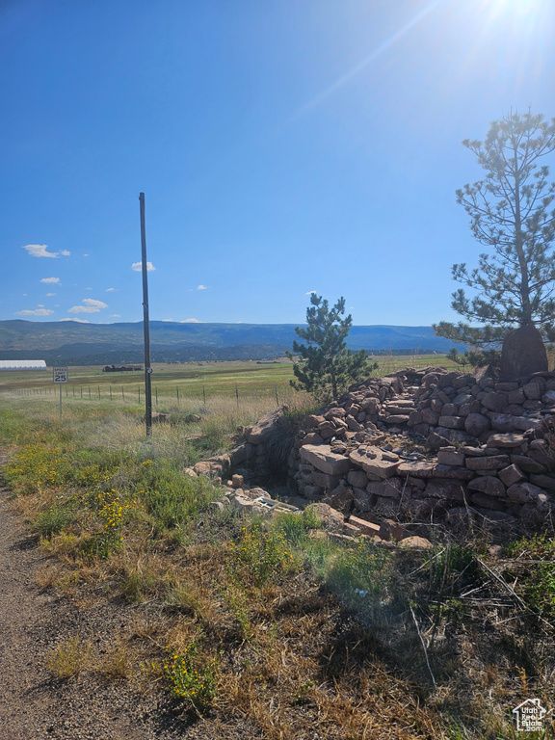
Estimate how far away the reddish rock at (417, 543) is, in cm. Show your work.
Opposite edges: (398, 542), (432, 544)
Real span: about 39.1 cm
Span in pixels = sqrt((432 - 398)^2 + (544 - 542)^2) = 34 px
Focal length: about 390 px
Depth = focal length * real span / span in pixels = 390 * 39.1 / 34 = 448.5 cm
